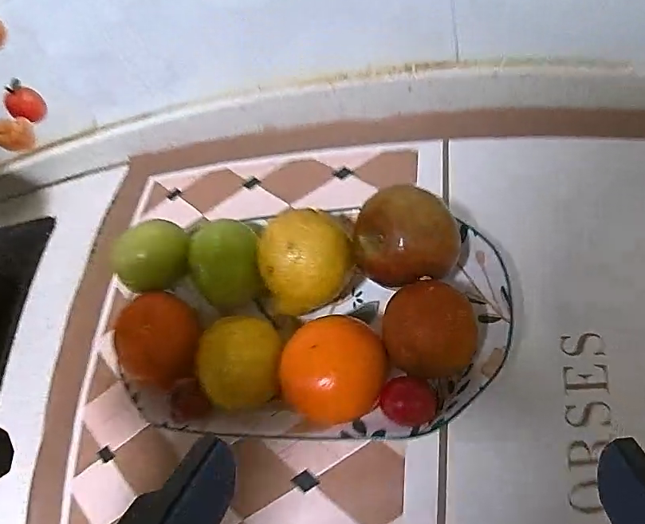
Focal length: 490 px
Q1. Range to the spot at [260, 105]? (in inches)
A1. 16.9

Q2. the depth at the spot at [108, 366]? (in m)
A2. 0.371

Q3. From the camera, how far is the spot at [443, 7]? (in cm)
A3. 33.1

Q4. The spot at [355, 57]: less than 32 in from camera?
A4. Yes

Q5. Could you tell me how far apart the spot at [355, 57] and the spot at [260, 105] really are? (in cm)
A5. 9.6

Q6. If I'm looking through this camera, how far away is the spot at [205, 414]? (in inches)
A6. 12.4

